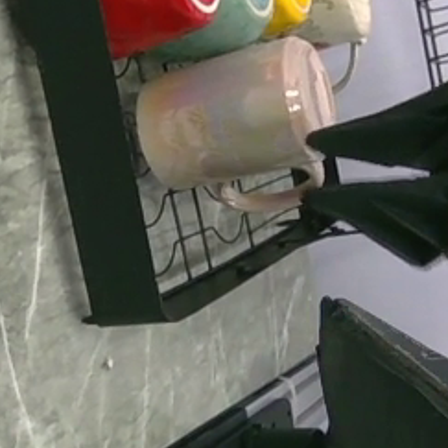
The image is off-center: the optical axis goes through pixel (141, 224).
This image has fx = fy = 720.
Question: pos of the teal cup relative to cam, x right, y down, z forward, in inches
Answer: [2.7, -5.6, 19.2]

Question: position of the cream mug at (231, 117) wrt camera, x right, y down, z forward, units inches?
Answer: [2.3, -2.7, 18.3]

